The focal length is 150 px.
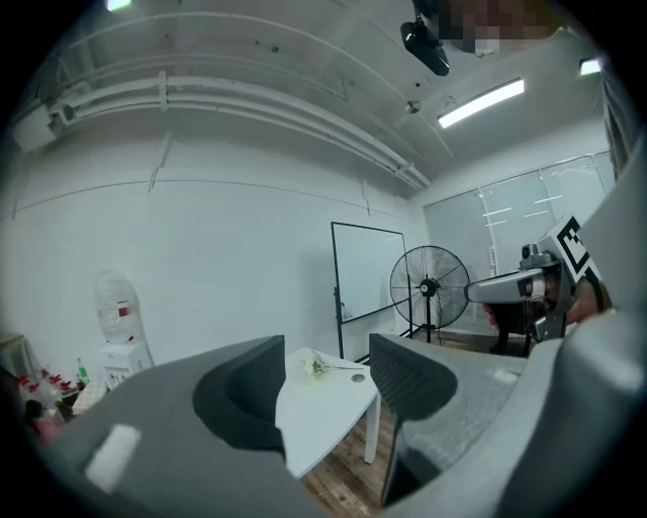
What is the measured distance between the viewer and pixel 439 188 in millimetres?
2156

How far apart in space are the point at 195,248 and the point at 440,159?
145.19 inches

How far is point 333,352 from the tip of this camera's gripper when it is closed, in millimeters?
1626

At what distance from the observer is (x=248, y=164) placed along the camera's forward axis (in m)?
1.231

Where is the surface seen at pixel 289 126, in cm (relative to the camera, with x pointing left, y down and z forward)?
(32.2, -124.5, 113.3)

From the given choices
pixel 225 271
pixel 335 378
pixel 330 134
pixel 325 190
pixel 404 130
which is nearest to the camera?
pixel 335 378

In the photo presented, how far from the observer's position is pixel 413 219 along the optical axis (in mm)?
2604

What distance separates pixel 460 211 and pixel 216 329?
11.194 ft

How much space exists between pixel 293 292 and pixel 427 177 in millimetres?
3019

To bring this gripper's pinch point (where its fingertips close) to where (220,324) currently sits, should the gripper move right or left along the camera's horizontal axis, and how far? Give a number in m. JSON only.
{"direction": "left", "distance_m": 0.796}

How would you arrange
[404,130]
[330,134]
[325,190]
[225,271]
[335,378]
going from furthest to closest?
[404,130] → [325,190] → [330,134] → [225,271] → [335,378]

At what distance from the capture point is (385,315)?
1.910 metres

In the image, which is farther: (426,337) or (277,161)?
(426,337)

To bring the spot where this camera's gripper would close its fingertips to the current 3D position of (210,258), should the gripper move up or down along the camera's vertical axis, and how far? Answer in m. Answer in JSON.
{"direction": "up", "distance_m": 0.068}

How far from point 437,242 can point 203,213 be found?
3.182m

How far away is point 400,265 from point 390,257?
0.230 m

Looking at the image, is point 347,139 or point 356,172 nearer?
point 347,139

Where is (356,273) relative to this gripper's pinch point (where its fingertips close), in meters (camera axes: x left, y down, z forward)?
(-0.279, 0.066, 1.228)

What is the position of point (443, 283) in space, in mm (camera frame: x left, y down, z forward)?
(-1052, 207, 1139)

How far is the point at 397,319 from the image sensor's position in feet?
6.728

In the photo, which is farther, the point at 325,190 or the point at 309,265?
the point at 325,190

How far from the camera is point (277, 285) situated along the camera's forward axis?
1259mm

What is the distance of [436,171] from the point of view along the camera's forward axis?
7.064ft

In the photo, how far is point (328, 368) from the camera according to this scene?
0.685 metres

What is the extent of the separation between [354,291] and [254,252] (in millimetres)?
913

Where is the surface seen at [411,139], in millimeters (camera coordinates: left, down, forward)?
(-1587, -2199, 2098)

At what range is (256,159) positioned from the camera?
1.279m
